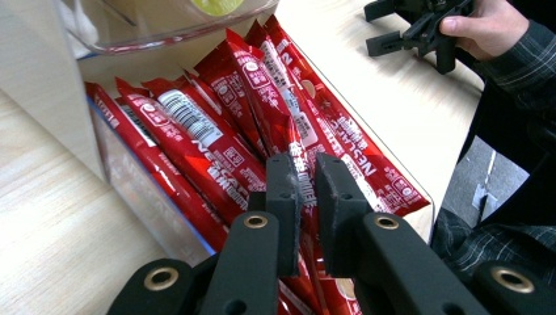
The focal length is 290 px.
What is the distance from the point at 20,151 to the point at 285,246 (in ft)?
0.570

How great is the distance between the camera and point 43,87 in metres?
0.116

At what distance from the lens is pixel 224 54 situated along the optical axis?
15.3 centimetres

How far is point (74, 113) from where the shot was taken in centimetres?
11.3

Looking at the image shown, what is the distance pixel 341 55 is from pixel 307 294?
30.5cm

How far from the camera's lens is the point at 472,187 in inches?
55.67

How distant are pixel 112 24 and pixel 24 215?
0.122 metres

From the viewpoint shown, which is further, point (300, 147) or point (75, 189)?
point (75, 189)

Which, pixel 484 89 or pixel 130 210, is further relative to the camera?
pixel 484 89

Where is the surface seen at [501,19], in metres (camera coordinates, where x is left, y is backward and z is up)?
(-0.255, -0.323, 0.159)

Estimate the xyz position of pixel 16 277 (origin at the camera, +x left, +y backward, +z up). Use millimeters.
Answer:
(123, -133, -56)

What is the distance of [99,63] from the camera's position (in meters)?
0.100

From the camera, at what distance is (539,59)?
1.067 feet

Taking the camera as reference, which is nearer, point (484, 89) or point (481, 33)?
point (481, 33)

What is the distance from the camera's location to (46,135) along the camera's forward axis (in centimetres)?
17.2

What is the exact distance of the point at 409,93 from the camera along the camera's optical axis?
350 mm

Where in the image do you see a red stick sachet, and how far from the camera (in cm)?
(302, 172), 9.9 cm

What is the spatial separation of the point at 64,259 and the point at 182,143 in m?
0.092
